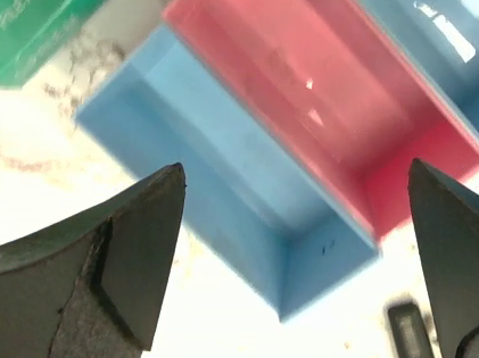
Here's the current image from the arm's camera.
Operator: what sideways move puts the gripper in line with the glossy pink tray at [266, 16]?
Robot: 19 millimeters left
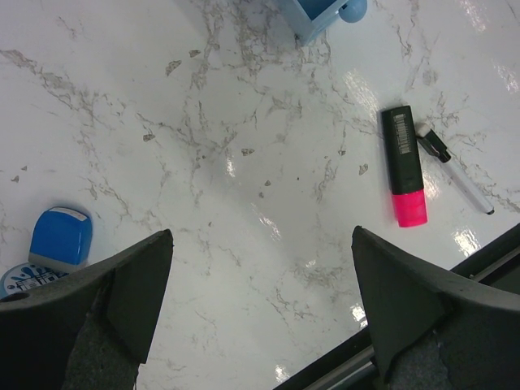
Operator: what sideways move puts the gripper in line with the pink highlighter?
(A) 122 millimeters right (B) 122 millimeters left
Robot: (A)
